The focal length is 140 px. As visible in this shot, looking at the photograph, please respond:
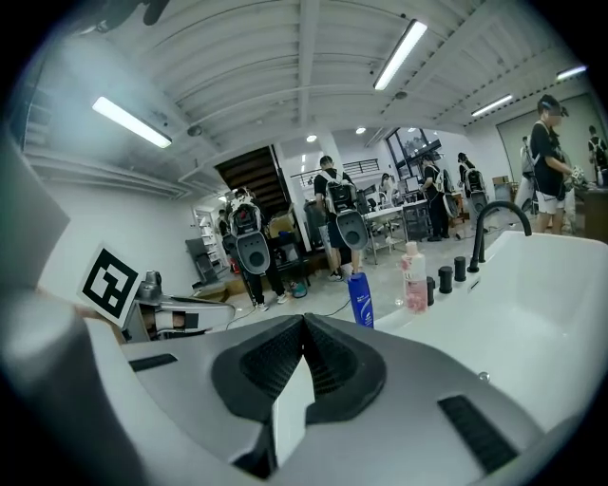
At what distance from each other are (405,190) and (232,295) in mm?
5080

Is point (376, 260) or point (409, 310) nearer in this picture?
point (409, 310)

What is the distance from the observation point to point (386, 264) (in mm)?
1939

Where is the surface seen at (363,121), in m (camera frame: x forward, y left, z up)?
(2.206, -1.142, 2.402)

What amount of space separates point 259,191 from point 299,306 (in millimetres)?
2877

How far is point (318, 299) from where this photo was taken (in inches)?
64.54

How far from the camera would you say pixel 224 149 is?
209.2 cm

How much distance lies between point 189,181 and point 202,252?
1579mm

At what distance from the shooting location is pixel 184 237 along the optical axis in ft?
8.674

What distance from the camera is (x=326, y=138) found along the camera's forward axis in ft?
7.223

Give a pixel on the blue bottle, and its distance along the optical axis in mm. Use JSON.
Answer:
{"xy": [360, 299], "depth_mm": 313}

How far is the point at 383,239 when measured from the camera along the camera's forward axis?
2.454 m

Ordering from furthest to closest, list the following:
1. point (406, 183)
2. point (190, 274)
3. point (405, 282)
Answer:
point (406, 183) > point (190, 274) > point (405, 282)

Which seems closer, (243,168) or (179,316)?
(179,316)

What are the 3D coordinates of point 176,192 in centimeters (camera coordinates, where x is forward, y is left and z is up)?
(238.1, 278.3, 111.8)

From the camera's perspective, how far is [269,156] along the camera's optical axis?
265.4cm

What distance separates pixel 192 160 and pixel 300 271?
2.941 metres

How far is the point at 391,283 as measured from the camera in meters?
1.443
